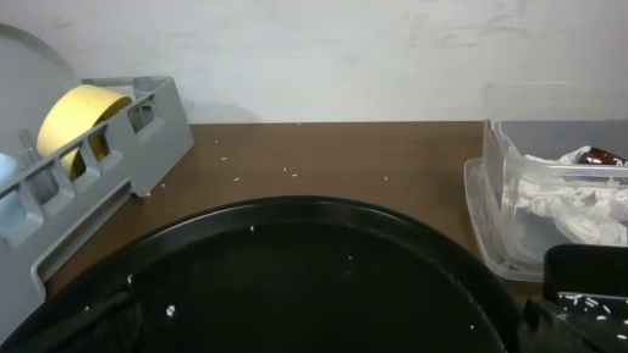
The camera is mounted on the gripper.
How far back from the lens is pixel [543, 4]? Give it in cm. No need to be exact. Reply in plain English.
About 49 cm from the camera.

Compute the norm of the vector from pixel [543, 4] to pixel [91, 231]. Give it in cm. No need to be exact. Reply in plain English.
Somewhere around 60 cm.

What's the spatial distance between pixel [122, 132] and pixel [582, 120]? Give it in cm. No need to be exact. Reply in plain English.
Roughly 50 cm.

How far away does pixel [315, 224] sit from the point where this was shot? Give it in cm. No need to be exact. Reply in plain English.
Close to 40 cm.

